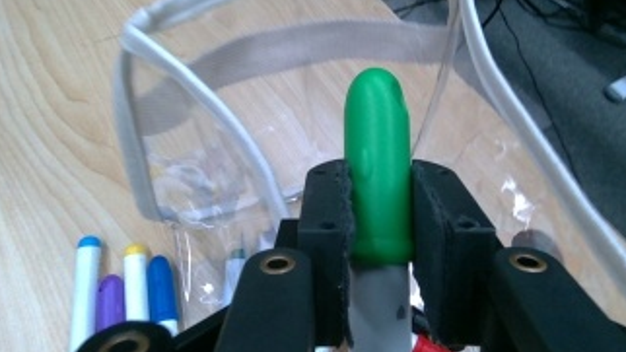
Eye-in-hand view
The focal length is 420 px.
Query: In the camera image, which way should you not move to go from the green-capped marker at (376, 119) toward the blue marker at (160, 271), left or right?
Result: Right
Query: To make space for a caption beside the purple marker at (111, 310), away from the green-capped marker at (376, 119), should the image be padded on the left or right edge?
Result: Left
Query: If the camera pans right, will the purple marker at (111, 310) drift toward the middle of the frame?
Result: No
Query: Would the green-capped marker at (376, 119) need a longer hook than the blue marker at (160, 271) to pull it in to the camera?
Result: No
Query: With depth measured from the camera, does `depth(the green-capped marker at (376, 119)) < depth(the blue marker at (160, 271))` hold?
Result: Yes
